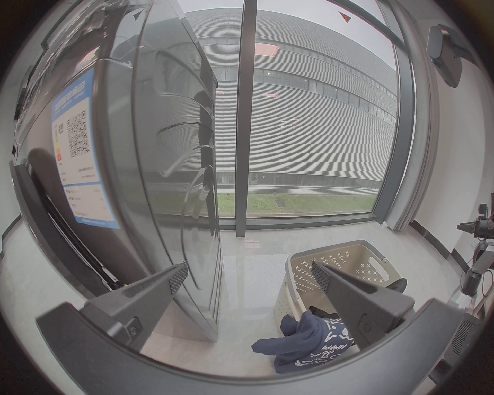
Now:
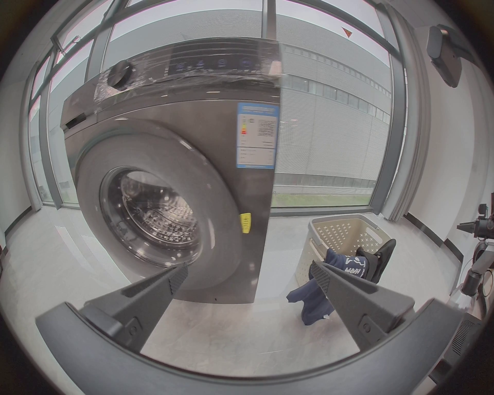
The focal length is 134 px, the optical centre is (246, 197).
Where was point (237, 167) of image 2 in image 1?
[78, 222]
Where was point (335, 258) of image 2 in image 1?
[312, 329]
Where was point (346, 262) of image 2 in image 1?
[327, 339]
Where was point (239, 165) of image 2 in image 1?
[77, 219]
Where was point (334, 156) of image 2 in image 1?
[332, 158]
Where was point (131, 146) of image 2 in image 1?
out of view
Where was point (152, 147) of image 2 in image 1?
out of view
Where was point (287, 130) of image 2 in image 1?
[273, 127]
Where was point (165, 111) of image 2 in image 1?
out of view
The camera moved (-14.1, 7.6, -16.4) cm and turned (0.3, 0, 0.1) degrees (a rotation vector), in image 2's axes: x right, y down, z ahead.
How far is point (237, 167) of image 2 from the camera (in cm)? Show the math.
In image 1: (78, 222)
Lens distortion: too large to triangulate
Depth by eye ≈ 23.3 cm
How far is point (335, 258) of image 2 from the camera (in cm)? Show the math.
In image 1: (312, 329)
Lens distortion: too large to triangulate
Depth by eye ≈ 34.0 cm
